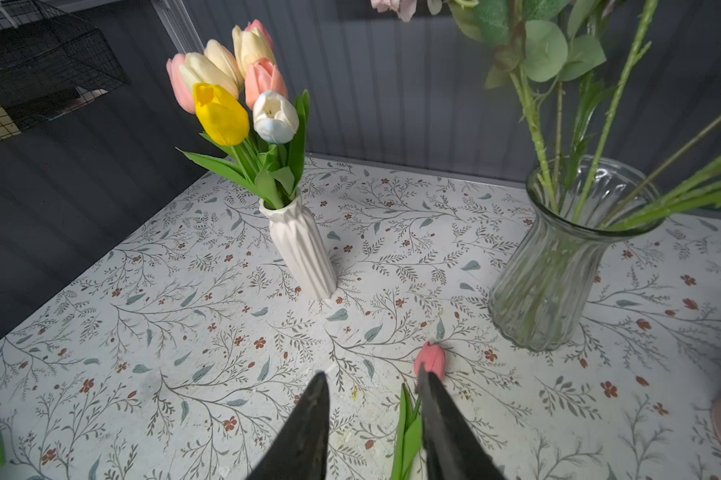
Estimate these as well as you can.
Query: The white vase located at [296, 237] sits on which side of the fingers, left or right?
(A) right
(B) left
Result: B
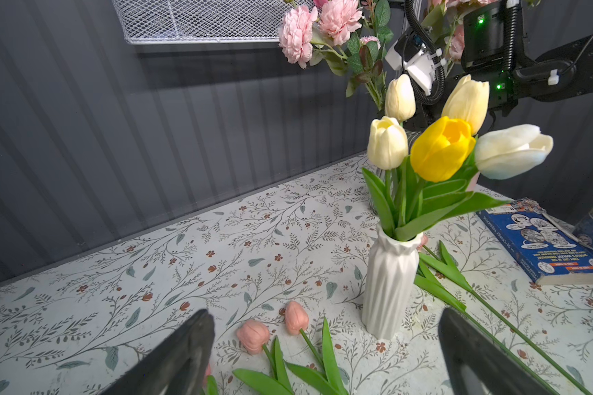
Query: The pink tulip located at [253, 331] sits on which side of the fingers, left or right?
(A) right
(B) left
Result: B
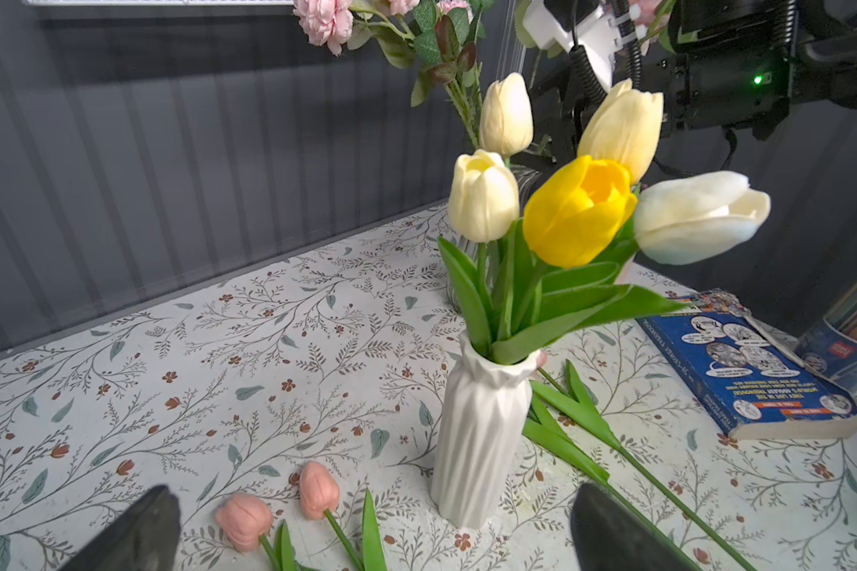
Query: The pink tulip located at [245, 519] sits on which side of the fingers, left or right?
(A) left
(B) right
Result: A
